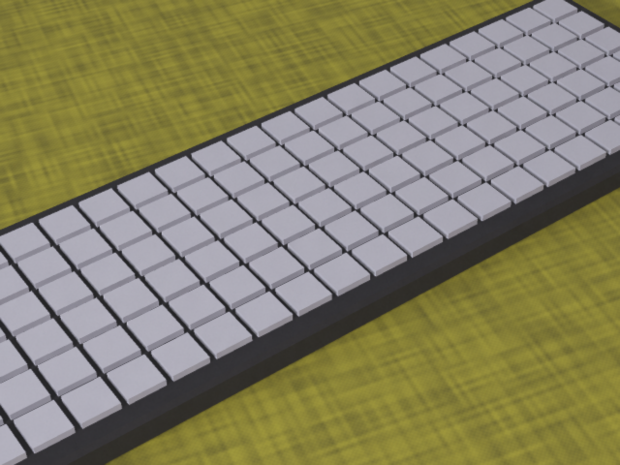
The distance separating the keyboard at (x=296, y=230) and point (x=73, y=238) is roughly 0.093 metres.
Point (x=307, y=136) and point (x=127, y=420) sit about 0.177 metres from each other.
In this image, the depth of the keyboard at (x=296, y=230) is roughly 0.526 metres.
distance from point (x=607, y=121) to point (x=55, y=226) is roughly 0.254 metres
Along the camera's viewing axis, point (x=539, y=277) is 0.526 metres out.
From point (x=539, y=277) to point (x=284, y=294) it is 0.110 metres.
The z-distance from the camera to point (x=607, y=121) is 0.579 metres.
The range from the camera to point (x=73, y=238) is 0.525 metres.
